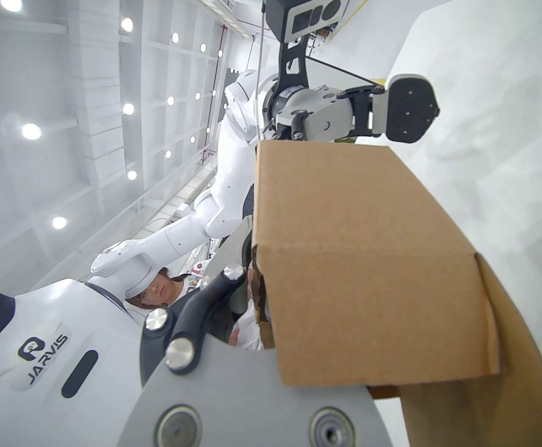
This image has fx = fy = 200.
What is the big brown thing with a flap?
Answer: It is a cardboard box.
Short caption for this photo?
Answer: Robot gripper at a cardboard box
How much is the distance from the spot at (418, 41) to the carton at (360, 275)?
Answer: 0.49m
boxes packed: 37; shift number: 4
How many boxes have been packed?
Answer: 37 boxes
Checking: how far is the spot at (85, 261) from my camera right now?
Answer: 3.84m
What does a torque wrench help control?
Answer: How tightly a bolt is turned
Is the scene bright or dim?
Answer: Bright
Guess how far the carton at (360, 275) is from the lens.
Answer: 0.06m
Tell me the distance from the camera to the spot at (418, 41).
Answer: 0.34m
